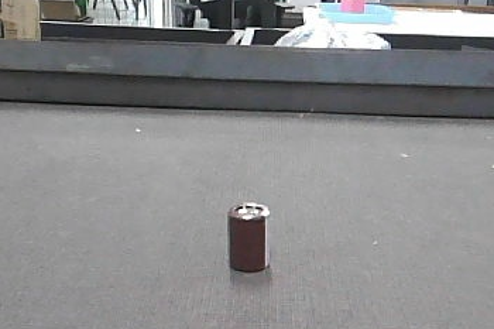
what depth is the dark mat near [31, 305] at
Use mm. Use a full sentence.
The camera is separated from the dark mat near [31, 305] by 442 millimeters.

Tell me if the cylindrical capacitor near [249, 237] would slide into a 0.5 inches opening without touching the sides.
no

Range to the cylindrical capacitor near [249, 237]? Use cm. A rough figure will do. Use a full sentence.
The distance from the camera to the cylindrical capacitor near [249, 237] is 50 centimeters.

